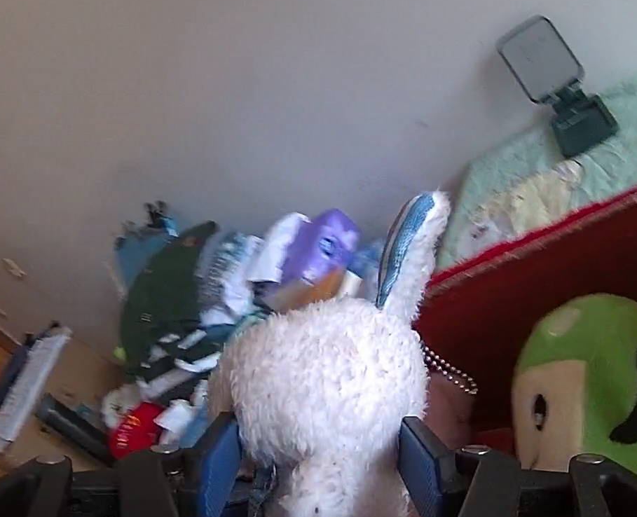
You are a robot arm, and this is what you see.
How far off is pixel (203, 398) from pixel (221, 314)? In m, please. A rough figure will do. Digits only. 0.13
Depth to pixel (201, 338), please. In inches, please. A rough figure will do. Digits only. 29
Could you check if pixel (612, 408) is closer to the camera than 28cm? Yes.
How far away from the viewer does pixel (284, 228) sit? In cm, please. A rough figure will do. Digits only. 79
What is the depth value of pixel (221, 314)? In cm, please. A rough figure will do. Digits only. 75
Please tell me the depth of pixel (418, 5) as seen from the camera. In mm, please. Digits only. 557
